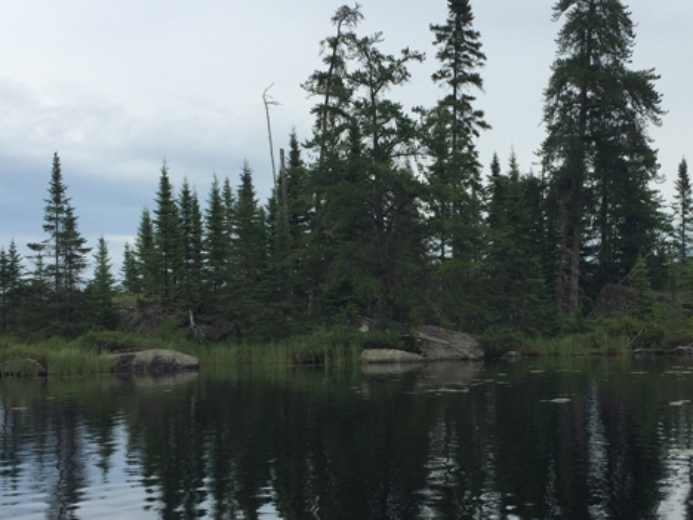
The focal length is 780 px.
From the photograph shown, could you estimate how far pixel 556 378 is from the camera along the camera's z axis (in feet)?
96.2

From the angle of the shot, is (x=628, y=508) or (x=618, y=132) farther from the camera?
(x=618, y=132)

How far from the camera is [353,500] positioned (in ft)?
32.6

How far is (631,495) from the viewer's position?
944 centimetres

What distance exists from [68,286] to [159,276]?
298 inches

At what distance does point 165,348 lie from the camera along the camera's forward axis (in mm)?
47008

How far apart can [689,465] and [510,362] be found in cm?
3199

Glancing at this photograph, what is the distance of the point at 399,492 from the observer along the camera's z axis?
1022 centimetres

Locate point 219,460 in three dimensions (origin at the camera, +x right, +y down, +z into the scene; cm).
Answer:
(-215, 345, 1361)

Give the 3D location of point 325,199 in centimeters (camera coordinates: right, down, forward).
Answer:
(-116, -358, 4764)

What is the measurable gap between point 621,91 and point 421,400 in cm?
4246

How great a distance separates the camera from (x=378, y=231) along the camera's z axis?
4662cm

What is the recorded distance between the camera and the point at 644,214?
58575 millimetres

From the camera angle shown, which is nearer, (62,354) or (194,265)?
(62,354)

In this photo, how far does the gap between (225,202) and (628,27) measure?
37.1 meters

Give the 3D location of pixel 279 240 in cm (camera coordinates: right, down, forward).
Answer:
(-452, -127, 5550)

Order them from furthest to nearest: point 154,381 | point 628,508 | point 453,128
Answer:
point 453,128, point 154,381, point 628,508

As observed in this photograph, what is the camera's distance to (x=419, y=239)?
47.1m

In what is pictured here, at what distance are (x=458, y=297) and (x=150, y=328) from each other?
74.8 ft

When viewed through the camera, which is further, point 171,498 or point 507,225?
point 507,225

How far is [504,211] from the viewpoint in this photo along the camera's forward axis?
59.6m

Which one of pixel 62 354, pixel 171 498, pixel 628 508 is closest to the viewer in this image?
pixel 628 508

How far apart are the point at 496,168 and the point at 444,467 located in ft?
193
